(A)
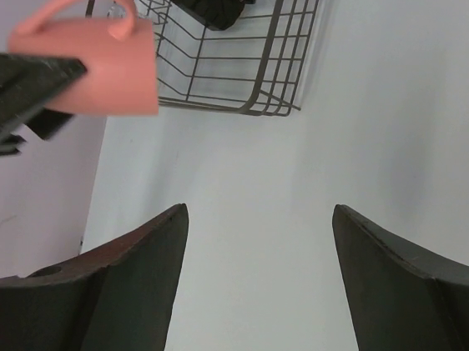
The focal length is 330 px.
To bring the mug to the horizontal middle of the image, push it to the right.
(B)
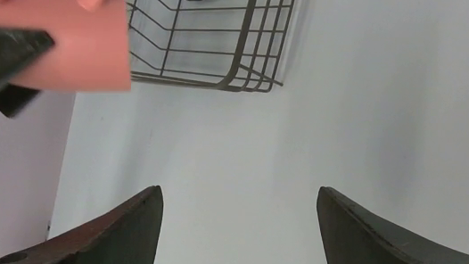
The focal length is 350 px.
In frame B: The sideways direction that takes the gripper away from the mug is right.
